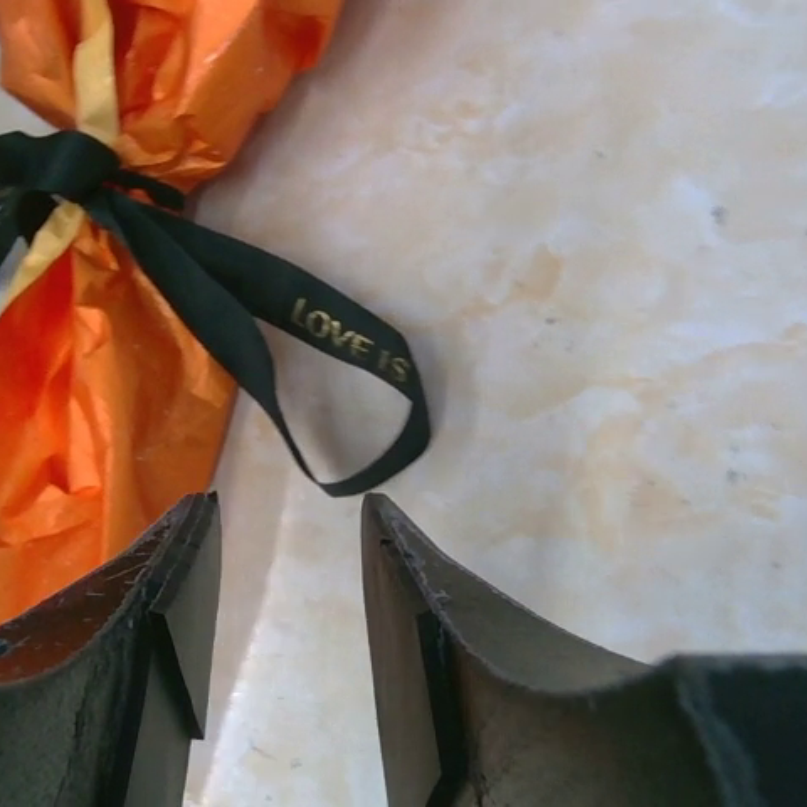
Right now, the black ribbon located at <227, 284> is 0.14 m from the gripper tips.
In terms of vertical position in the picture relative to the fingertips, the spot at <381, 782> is further down.
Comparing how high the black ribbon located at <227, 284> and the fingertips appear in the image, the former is higher.
